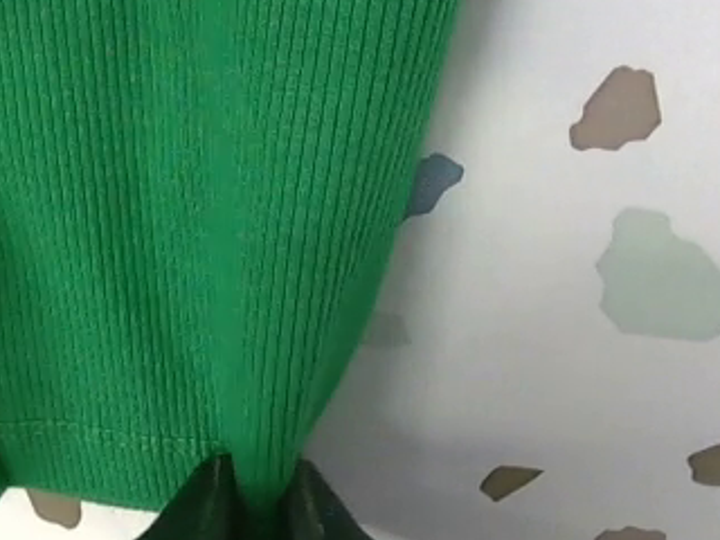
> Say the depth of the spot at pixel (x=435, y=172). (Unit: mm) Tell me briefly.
The spot at pixel (x=435, y=172) sits 119 millimetres from the camera.
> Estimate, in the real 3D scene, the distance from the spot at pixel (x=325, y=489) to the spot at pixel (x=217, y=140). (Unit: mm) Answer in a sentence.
The segment joining the spot at pixel (x=325, y=489) and the spot at pixel (x=217, y=140) has a length of 50 millimetres.
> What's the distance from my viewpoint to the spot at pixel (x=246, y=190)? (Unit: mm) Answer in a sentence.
The depth at the spot at pixel (x=246, y=190) is 112 millimetres.
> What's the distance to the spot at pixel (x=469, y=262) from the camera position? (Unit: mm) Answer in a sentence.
The z-distance from the camera to the spot at pixel (x=469, y=262) is 122 millimetres.
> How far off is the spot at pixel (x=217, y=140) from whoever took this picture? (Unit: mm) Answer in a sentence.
Measured from the camera, the spot at pixel (x=217, y=140) is 116 millimetres away.
